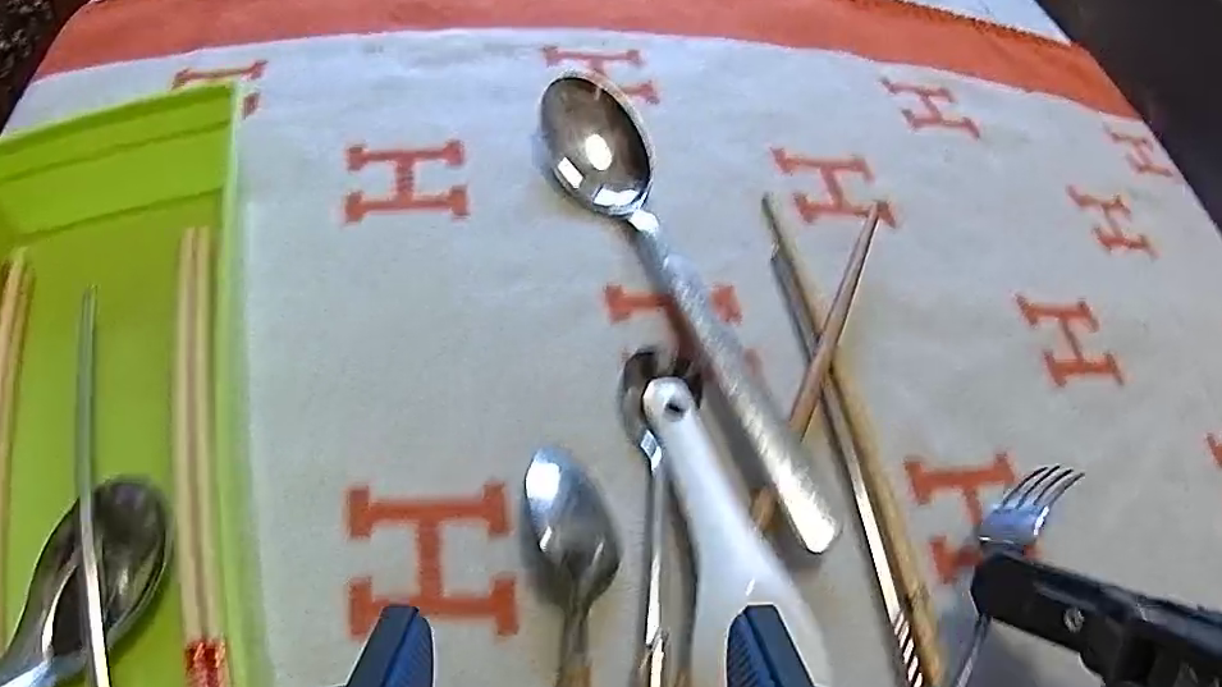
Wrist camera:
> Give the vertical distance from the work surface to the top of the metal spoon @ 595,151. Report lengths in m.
Approximately 0.020 m
